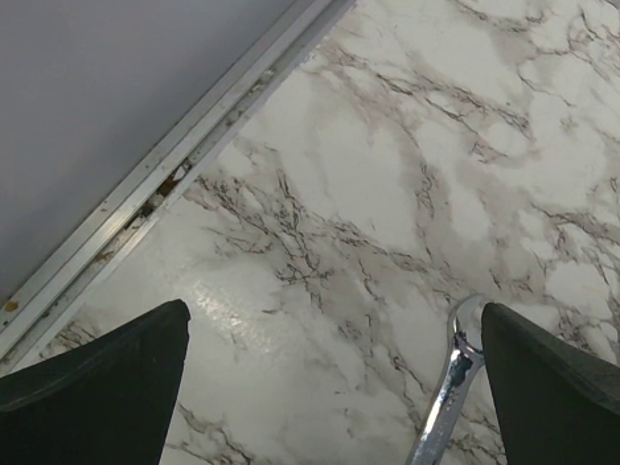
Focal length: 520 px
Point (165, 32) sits 31.2 centimetres from the camera.
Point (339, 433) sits 31.5 centimetres from the camera.
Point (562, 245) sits 37.3 centimetres from the camera.
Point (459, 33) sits 40.5 centimetres from the camera.
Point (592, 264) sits 37.3 centimetres from the camera.
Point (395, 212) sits 35.8 centimetres from the camera.
